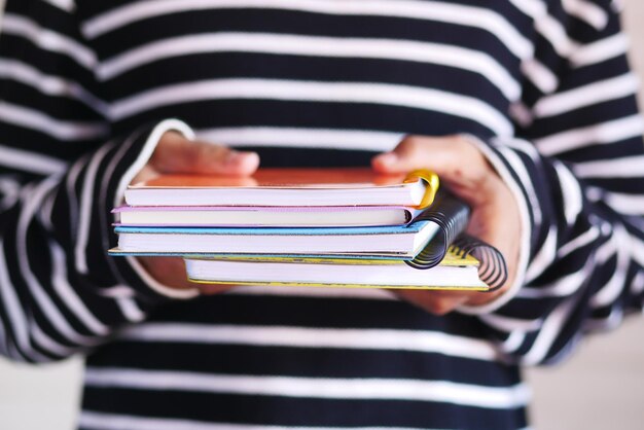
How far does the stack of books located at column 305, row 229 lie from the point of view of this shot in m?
0.476
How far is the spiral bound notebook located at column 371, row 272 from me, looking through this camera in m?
0.490
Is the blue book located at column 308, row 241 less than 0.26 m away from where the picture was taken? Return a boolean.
false
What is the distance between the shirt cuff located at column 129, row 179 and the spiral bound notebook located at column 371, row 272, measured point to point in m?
0.179
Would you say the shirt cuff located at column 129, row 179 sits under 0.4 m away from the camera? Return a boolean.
false
